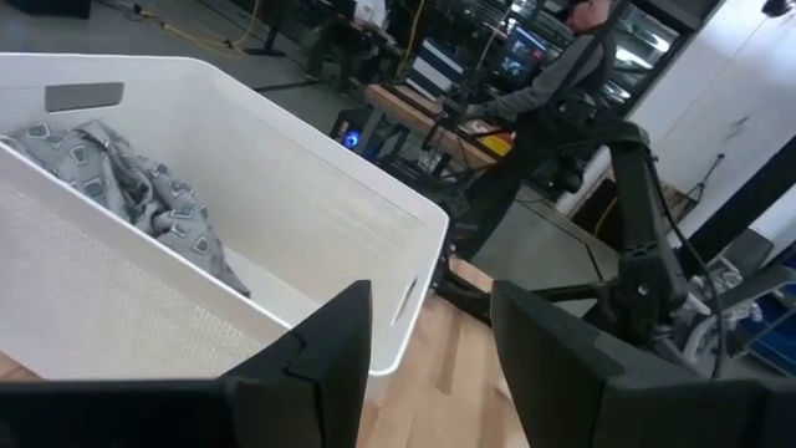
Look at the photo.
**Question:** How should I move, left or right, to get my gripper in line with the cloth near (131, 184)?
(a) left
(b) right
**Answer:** (a) left

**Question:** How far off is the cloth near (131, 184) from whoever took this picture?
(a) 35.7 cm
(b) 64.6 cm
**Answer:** (a) 35.7 cm

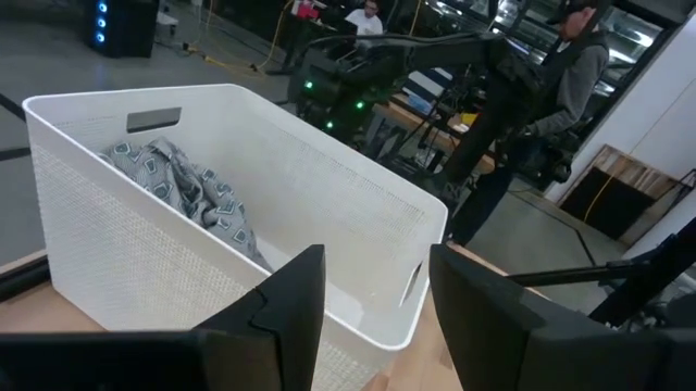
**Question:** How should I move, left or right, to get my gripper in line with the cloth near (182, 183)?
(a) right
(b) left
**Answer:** (b) left

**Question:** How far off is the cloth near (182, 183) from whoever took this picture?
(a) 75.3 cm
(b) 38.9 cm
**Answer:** (b) 38.9 cm

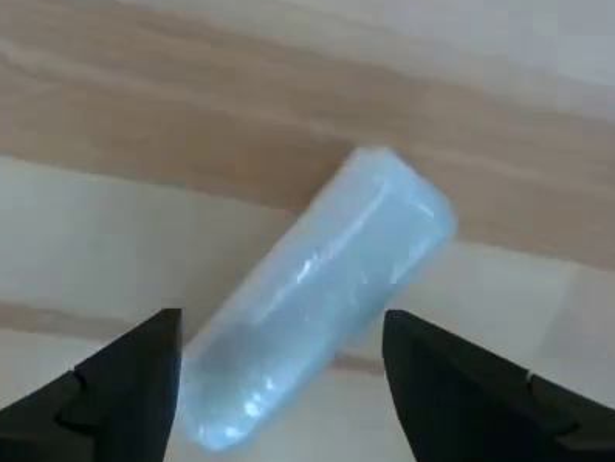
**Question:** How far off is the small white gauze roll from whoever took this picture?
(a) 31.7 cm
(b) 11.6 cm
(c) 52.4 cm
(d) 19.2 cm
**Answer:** (b) 11.6 cm

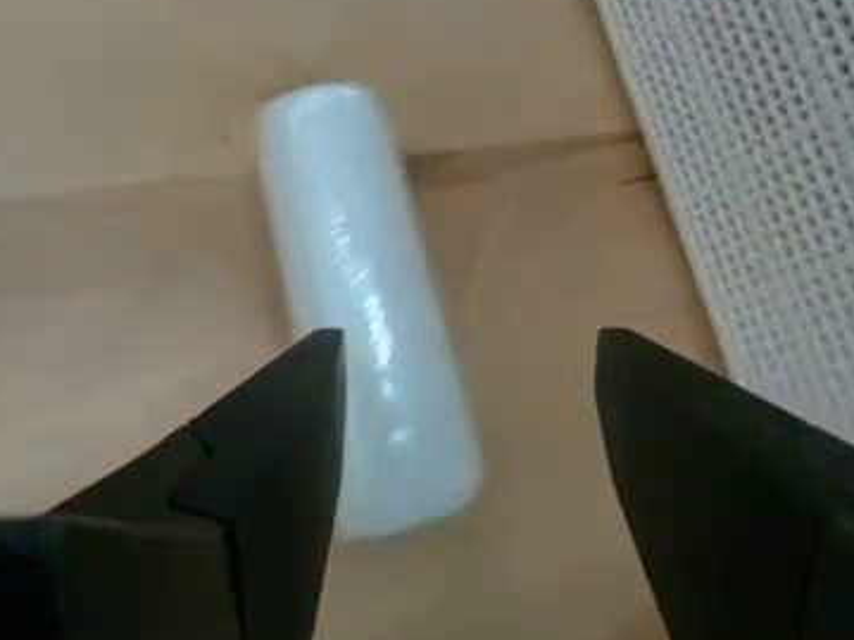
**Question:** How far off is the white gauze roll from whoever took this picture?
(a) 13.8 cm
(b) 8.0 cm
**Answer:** (a) 13.8 cm

